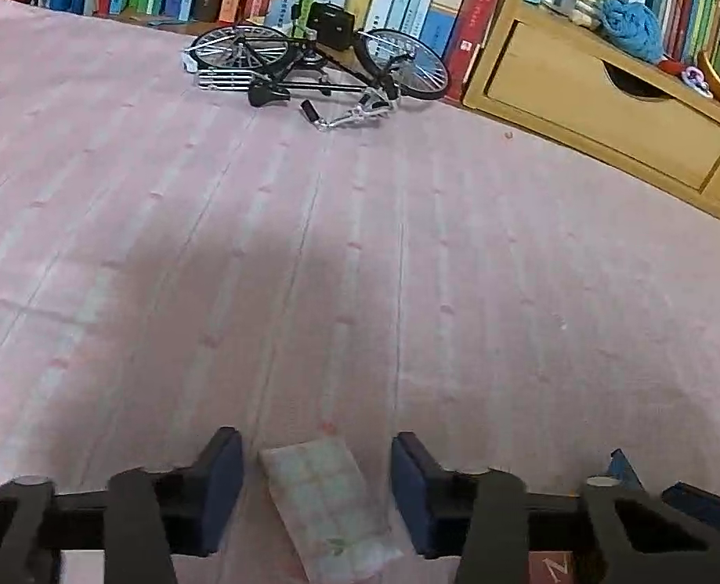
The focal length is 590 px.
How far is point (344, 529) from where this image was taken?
0.15m

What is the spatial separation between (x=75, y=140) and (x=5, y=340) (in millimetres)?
128

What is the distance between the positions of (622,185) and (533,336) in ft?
0.78

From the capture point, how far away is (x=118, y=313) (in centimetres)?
19.2

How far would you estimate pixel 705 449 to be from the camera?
0.776 feet

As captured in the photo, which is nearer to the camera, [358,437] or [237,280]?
[358,437]

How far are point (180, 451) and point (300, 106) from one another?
0.801 feet

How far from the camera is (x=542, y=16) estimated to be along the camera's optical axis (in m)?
0.41

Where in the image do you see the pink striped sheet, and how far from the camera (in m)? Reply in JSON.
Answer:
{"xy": [90, 278], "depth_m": 0.199}

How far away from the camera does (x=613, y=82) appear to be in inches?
17.03

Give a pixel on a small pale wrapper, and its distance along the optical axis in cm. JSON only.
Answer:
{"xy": [323, 514], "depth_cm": 15.6}

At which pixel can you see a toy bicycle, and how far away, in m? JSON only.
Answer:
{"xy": [315, 65], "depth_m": 0.370}

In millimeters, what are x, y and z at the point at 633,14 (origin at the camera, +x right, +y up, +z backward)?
(232, 231, -413)

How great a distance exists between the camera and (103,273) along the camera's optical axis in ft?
0.66

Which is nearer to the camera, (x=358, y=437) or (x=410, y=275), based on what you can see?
(x=358, y=437)

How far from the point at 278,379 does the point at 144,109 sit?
186 mm

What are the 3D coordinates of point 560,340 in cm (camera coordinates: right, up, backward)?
(9.2, -2.2, -25.9)

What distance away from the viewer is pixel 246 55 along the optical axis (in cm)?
35.2

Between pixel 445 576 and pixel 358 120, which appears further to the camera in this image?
pixel 358 120

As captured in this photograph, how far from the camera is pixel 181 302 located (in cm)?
20.4
